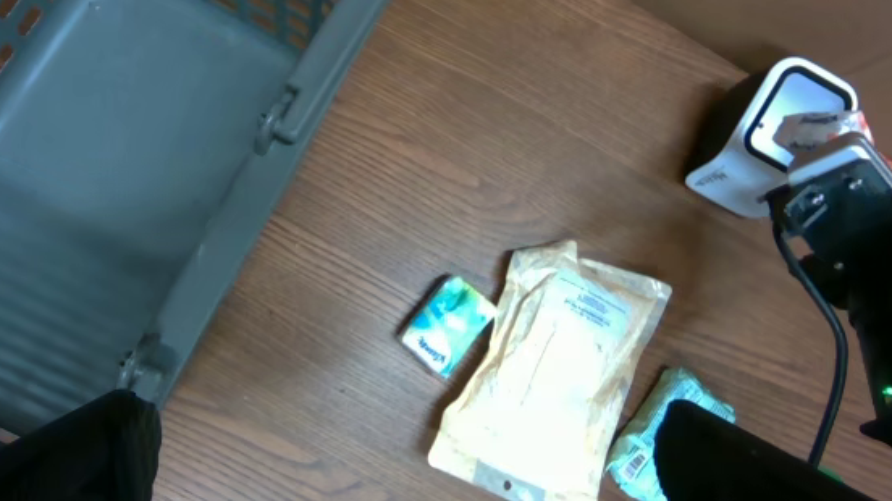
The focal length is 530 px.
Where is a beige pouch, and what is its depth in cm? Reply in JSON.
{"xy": [530, 421], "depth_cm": 43.6}
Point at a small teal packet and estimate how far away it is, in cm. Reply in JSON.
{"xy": [454, 315], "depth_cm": 44.0}
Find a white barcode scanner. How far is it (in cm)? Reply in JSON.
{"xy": [739, 164], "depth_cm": 46.7}
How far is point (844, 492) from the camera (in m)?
0.063
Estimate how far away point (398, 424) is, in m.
0.451
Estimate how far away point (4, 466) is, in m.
0.065
